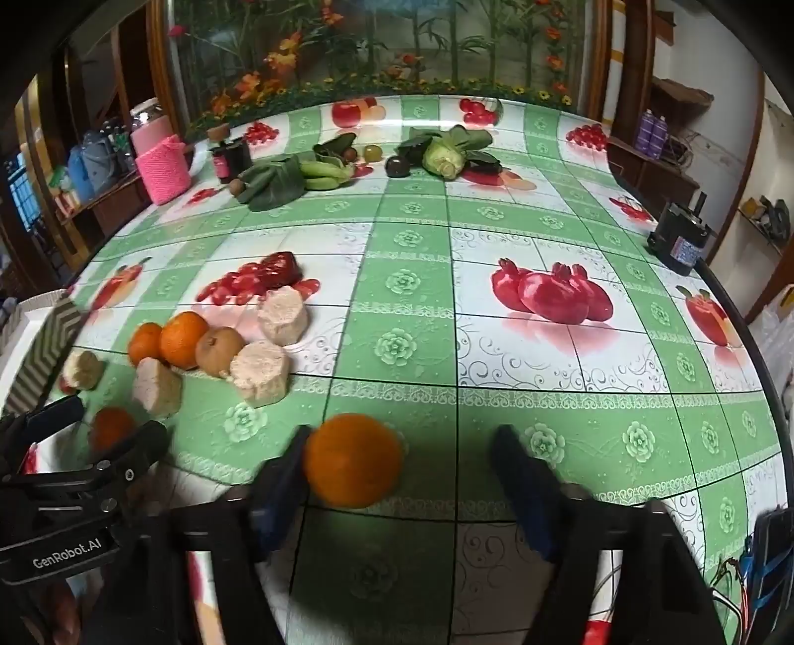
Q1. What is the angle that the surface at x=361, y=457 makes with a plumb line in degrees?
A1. 67

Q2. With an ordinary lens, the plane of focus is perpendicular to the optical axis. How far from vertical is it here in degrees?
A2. 47

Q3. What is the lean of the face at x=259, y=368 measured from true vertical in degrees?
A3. 80

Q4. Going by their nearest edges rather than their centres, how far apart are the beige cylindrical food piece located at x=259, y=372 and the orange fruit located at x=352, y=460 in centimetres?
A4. 4

